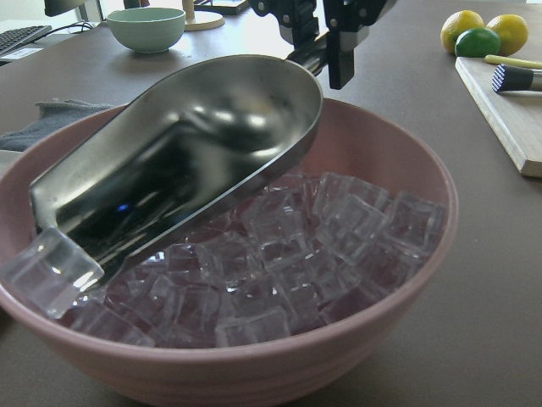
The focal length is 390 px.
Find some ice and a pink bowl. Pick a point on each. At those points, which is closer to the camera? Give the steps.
Ice: at (49, 275), depth: about 13.7 cm
Pink bowl: at (269, 373), depth: about 11.0 cm
Depths: 11.0 < 13.7
Closer: pink bowl
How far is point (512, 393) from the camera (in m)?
0.192
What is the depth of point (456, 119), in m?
0.454
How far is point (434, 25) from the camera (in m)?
0.845
